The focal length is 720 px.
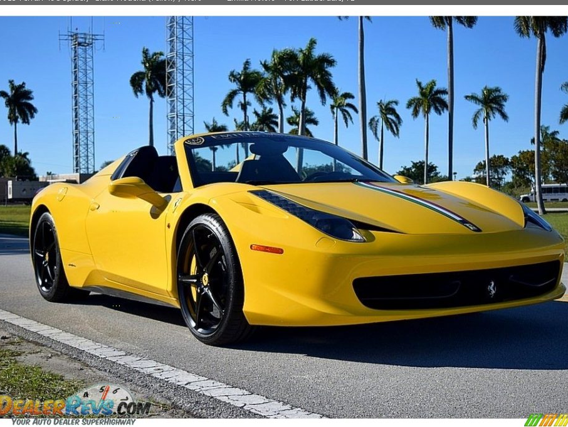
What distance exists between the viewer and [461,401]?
2.97 meters

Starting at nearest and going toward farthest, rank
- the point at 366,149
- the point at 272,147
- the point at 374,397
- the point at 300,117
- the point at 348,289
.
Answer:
the point at 374,397 → the point at 348,289 → the point at 272,147 → the point at 366,149 → the point at 300,117

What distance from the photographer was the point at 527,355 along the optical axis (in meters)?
3.77

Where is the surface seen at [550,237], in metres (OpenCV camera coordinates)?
(1.58, 0.14, 4.27)

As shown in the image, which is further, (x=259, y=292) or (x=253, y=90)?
(x=253, y=90)

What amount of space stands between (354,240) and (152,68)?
68.2m

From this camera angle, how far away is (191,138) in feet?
17.0

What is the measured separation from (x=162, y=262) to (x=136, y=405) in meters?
1.71

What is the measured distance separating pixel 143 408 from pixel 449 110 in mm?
36934

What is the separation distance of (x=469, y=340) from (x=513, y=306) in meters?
0.37

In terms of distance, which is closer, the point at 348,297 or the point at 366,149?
the point at 348,297

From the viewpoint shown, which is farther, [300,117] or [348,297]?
[300,117]

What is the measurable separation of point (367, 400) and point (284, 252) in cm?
97

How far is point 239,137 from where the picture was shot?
520 cm

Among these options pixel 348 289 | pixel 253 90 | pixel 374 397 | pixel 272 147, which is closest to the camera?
pixel 374 397

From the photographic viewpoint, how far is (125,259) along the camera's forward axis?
5064 millimetres

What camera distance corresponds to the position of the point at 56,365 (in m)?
3.78

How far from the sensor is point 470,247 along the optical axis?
150 inches

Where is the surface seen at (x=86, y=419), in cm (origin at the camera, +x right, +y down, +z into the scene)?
(-77, 80, 284)

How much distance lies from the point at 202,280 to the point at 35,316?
187 cm

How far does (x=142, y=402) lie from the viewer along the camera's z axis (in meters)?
3.05

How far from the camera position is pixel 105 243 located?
17.4 feet

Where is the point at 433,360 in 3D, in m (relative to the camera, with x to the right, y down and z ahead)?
(0.76, 0.75, 3.70)
